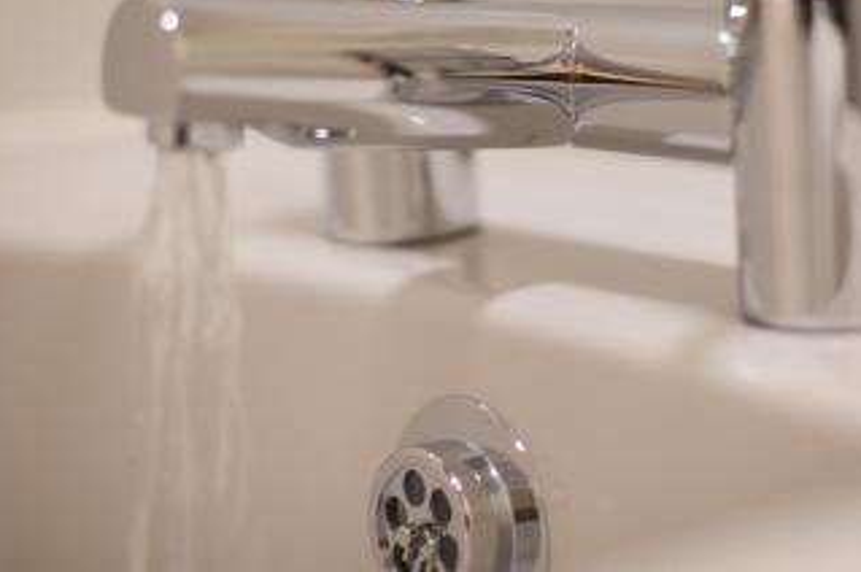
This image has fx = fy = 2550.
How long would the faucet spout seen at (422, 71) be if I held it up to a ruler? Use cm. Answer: Estimated 15.8 cm.
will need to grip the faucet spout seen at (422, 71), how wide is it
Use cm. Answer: Approximately 3.6 cm.
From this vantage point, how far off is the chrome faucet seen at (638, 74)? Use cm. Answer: Roughly 66.4 cm.
